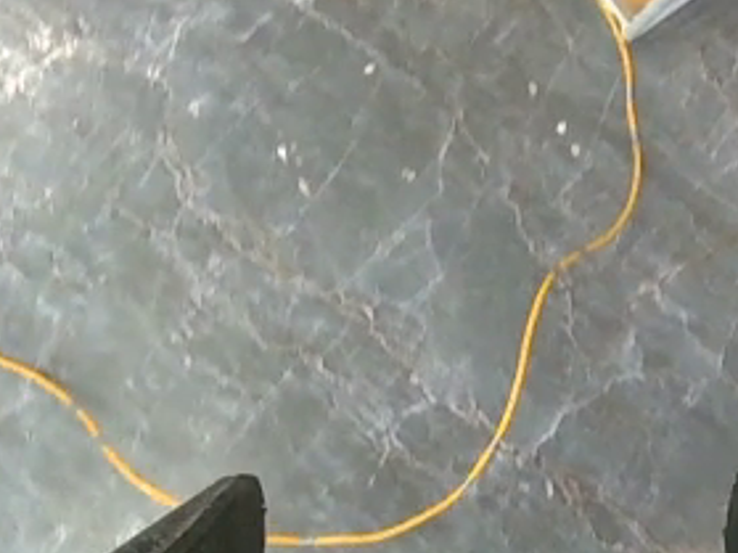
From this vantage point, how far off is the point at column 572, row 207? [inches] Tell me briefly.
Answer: Its depth is about 11.5 inches.
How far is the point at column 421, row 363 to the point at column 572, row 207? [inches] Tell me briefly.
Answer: It's about 2.4 inches.
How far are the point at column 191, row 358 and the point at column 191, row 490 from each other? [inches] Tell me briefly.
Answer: Estimated: 1.4 inches.
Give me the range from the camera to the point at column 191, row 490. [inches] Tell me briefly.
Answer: 11.4 inches or so.
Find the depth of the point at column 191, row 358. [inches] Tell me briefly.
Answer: Roughly 11.4 inches.
